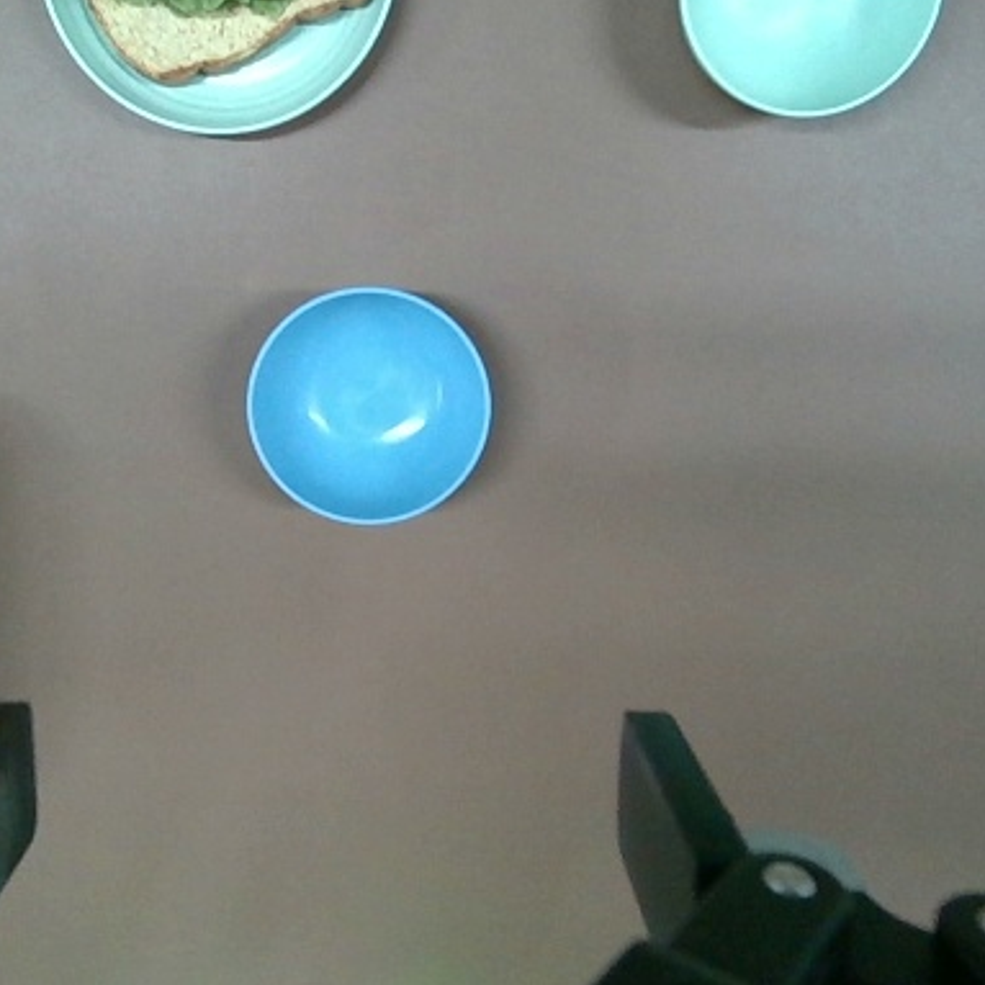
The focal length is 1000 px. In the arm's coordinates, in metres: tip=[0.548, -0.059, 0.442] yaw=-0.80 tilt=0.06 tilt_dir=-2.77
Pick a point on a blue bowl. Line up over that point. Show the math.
Blue bowl: at (369, 392)
Where the gripper would land: (391, 388)
Error right in the image ≈ -0.013 m
Error up in the image ≈ -0.002 m
Image right, in the arm's axes = (cos(yaw), sin(yaw)) = (cos(-0.80), sin(-0.80)) = (0.697, -0.717)
Image up, in the arm's axes = (-sin(yaw), cos(yaw)) = (0.717, 0.697)
Move = error right · image right + error up · image up = -0.013 · (0.697, -0.717) + (-0.002) · (0.717, 0.697) = (-0.010, 0.008) m
Goal = tip + move = (0.548, -0.059) + (-0.010, 0.008) = (0.538, -0.051) m
Length of the move = √((-0.010)² + 0.008²) = 0.013 m
Lined up to begin with (within 0.02 m)? 0.013 < 0.02, so yes
